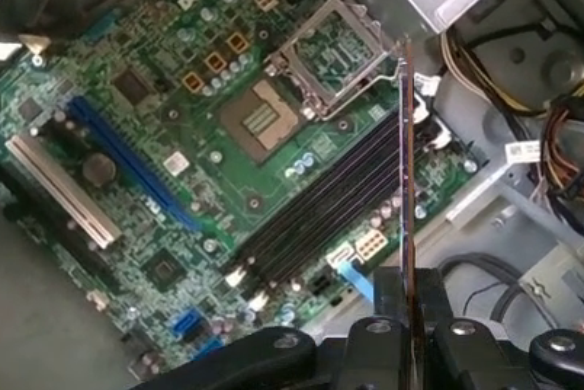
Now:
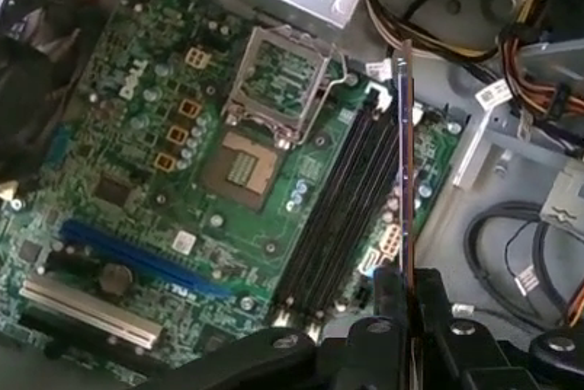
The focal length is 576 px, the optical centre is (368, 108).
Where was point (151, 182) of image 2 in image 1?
[171, 95]
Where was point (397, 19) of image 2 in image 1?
[463, 45]
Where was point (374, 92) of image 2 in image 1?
[413, 102]
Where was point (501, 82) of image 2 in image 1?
[535, 143]
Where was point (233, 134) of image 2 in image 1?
[266, 84]
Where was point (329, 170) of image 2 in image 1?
[339, 155]
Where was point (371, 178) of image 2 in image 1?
[375, 179]
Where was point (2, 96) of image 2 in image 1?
out of view
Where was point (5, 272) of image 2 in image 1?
out of view
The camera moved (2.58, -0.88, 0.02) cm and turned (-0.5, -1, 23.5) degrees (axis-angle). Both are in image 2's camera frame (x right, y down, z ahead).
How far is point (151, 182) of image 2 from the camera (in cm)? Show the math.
In image 1: (171, 95)
Lens distortion: small
With the camera's turn undone = (171, 95) rotated by (0.5, 1, -23.5) degrees = (192, 167)
Disparity in x = 192 - 151 = 41 px
Pixels from centre = 192 - 368 = -176 px
Depth = (focal length · move right - pixels from centre · move ahead) / disparity = (576 · 2.58 - (-176) · 0.02) / 41 = (1486.08 - (-3.52)) / 41 = 1489.6 / 41 = 36.3 cm
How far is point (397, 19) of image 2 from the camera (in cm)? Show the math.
In image 1: (463, 45)
Lens distortion: small
With the camera's turn undone = (463, 45) rotated by (0.5, 1, -23.5) degrees = (439, 5)
Disparity in x = 439 - 397 = 42 px
Pixels from centre = 439 - 368 = 71 px
Depth = (focal length · move right - pixels from centre · move ahead) / disparity = (576 · 2.58 - 71 · 0.02) / 42 = (1486.08 - 1.42) / 42 = 1484.66 / 42 = 35.3 cm
